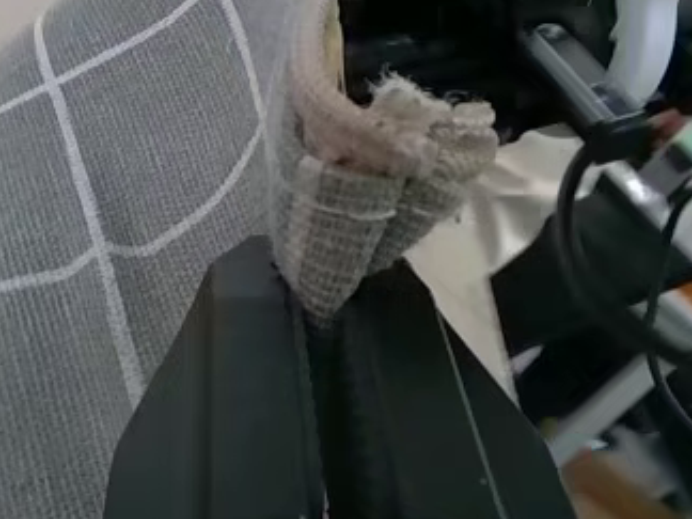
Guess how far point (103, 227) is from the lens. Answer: I'd say 12.4 cm.
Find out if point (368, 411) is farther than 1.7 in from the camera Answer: Yes
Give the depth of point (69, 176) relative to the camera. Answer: Roughly 13.2 cm.
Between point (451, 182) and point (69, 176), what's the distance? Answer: Roughly 7.8 cm in a straight line.
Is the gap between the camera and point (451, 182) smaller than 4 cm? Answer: No
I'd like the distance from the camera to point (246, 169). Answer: Depth: 12.2 cm.
